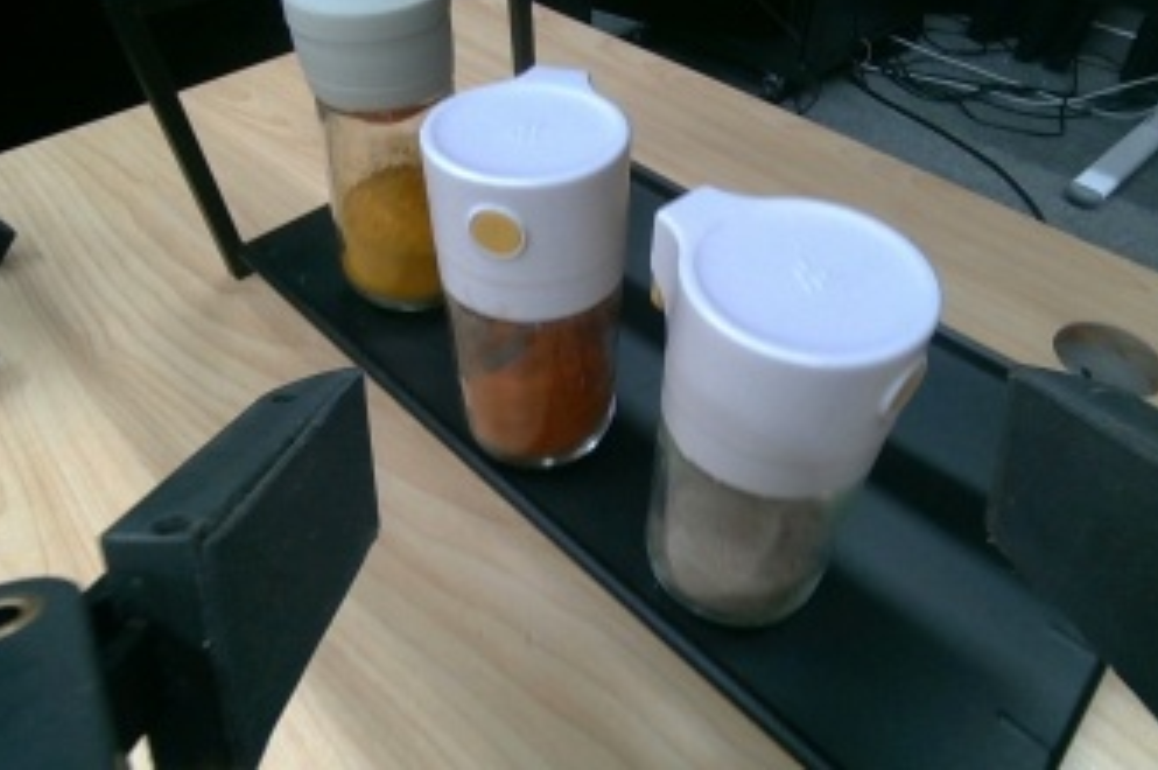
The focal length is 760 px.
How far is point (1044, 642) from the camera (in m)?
0.247
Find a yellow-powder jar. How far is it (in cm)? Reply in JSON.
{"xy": [369, 124], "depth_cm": 28.0}
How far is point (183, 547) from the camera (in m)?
0.058
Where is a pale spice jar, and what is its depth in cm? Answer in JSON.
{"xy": [774, 404], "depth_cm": 16.4}
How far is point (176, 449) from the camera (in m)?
0.310
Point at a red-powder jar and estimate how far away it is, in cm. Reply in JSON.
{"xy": [533, 260], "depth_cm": 21.1}
